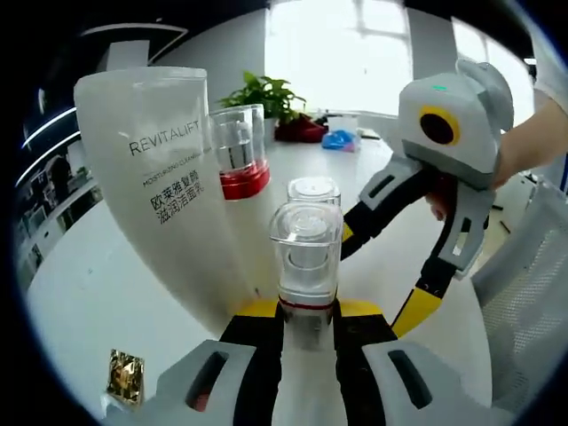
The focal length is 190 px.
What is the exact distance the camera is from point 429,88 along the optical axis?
0.222 ft

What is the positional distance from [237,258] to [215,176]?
0.145 feet

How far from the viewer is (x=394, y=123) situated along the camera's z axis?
5.707 feet

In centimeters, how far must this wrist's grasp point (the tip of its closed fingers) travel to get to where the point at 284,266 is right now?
5.5

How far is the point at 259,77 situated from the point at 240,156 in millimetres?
900

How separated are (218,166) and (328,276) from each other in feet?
0.249

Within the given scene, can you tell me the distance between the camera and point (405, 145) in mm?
121

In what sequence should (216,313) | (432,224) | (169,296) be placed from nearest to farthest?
1. (216,313)
2. (169,296)
3. (432,224)

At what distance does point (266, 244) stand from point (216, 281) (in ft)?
0.152

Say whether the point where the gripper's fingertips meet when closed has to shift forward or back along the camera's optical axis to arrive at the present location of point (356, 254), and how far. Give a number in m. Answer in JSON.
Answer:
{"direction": "forward", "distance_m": 0.098}

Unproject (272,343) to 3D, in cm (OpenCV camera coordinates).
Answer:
(-1.2, 5.1, 6.5)

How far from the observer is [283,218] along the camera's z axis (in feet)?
0.260

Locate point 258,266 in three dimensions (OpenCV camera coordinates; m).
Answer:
(-0.029, 0.032, 0.120)

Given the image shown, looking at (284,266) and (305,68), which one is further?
(305,68)

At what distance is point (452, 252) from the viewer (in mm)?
90

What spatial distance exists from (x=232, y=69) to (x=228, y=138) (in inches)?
100.76

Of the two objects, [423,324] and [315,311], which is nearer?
[315,311]

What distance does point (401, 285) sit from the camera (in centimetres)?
17.6

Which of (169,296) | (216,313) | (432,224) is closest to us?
(216,313)

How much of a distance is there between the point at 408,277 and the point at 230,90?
2.578 metres

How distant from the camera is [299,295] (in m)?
0.080

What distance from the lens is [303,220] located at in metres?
0.077

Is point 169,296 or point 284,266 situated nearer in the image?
point 284,266

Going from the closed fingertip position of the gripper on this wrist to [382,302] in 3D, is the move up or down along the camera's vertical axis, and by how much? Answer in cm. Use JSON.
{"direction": "down", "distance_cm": 3.3}

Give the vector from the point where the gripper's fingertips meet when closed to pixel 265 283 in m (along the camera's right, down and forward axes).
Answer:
(-0.024, -0.002, 0.008)

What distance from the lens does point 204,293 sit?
2.64 inches

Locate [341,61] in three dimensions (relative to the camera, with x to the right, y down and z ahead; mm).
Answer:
(434, -1726, 1496)
